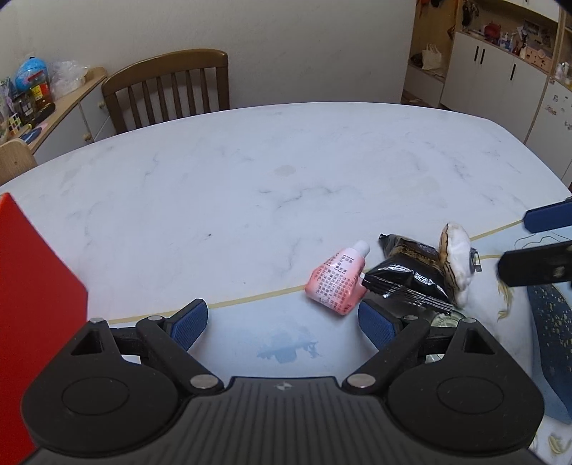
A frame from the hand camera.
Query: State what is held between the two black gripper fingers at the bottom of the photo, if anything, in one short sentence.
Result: The gripper is open and is not holding anything.
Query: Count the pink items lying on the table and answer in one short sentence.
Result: There is one pink item on the table.
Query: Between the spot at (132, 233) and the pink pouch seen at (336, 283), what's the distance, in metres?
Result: 0.18 m.
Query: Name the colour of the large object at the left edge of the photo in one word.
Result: Red
